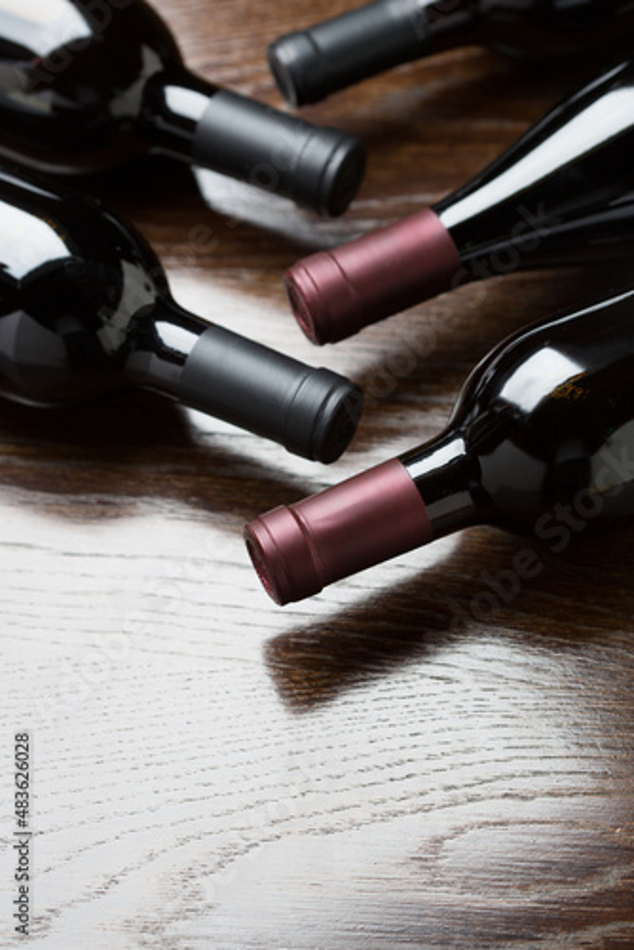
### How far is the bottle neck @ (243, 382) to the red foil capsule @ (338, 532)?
6.4cm

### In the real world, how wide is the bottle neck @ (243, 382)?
2.6cm

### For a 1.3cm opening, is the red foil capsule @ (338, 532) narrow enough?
no

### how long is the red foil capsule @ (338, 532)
5.3cm

